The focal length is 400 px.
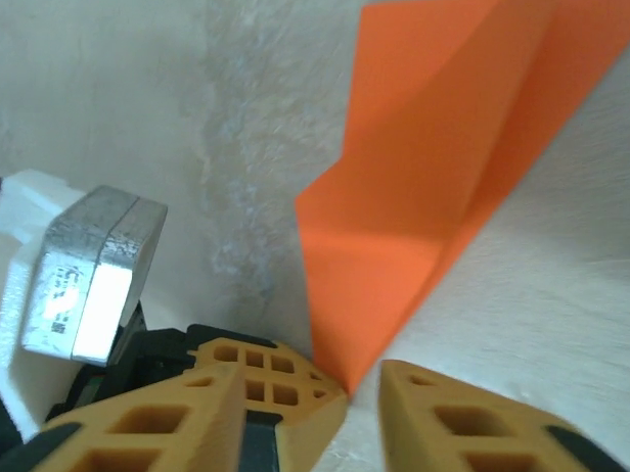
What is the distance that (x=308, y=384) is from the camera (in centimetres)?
16.1

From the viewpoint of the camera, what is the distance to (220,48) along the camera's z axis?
187mm

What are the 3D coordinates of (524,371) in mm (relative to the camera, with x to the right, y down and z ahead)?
(68, 44, 131)

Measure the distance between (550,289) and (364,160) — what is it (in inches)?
2.96

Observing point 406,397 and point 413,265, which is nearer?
point 406,397

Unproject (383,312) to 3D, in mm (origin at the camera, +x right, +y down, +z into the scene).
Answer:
(26, 29, 153)

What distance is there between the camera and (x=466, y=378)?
0.14 m

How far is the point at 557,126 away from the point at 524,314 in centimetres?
5.8

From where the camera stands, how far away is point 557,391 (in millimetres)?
126

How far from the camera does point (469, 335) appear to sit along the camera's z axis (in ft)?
0.46

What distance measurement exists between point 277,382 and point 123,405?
0.302 feet

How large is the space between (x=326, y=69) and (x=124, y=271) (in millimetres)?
105

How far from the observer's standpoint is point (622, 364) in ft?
0.38

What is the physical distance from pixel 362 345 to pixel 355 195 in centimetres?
6.0

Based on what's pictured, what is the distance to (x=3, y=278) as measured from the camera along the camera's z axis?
399 mm

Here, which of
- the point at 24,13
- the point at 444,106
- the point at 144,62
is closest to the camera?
the point at 444,106

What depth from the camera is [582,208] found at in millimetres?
116

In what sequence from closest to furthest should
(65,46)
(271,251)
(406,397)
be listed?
(406,397)
(271,251)
(65,46)

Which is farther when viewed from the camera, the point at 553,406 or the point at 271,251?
the point at 271,251

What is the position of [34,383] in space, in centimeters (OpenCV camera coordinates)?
(-8.4, 4.4, 11.8)

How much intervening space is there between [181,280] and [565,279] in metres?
0.19

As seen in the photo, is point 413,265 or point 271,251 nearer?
point 413,265

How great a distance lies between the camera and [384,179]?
14.8 centimetres
